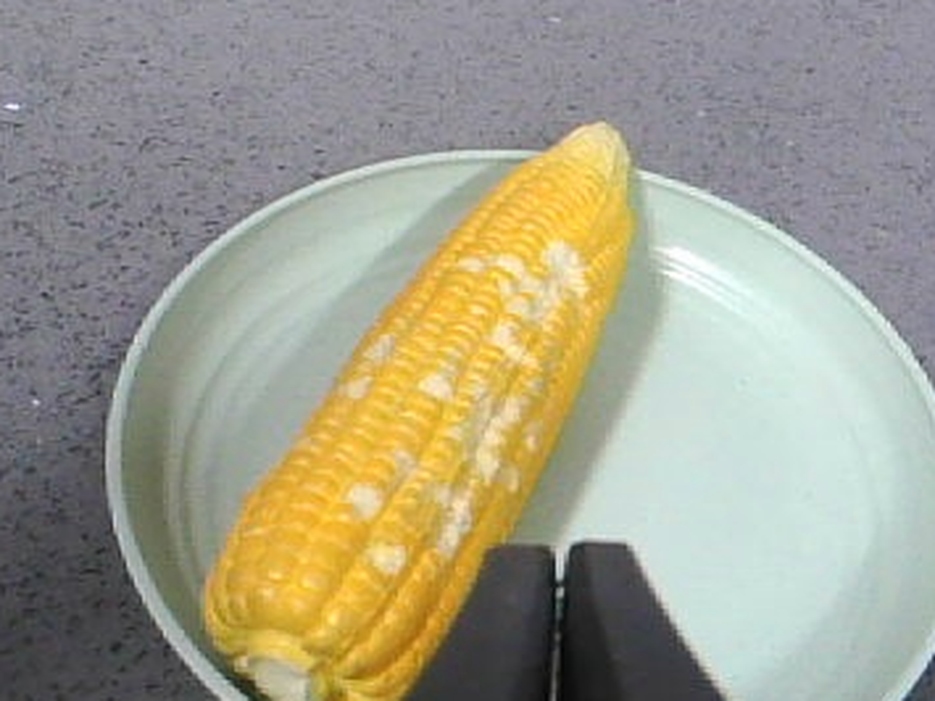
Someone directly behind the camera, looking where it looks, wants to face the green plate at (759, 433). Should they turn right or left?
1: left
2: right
2: right
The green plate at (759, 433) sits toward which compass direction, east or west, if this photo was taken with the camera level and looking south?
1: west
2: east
1: west
